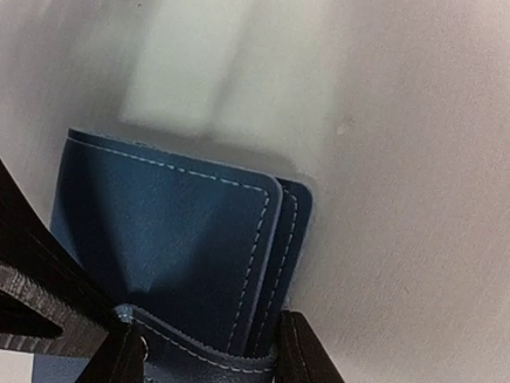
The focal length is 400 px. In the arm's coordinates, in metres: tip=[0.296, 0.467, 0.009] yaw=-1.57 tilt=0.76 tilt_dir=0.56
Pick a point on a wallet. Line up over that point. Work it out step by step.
Wallet: at (190, 240)
Going straight down, the gripper lands at: (198, 340)
Error right in the image ≈ -0.002 m
Error up in the image ≈ 0.026 m
Image right, in the arm's axes = (cos(yaw), sin(yaw)) = (cos(-1.57), sin(-1.57)) = (0.001, -1.000)
Image up, in the arm's axes = (-sin(yaw), cos(yaw)) = (1.000, 0.001)
Move = error right × image right + error up × image up = -0.002 × (0.001, -1.000) + 0.026 × (1.000, 0.001) = (0.026, 0.002) m
Goal = tip + move = (0.296, 0.467) + (0.026, 0.002) = (0.322, 0.469) m
Distance to move = √(0.026² + 0.002²) = 0.026 m
Lined up already (within 0.02 m)? 0.026 ≥ 0.02, so no
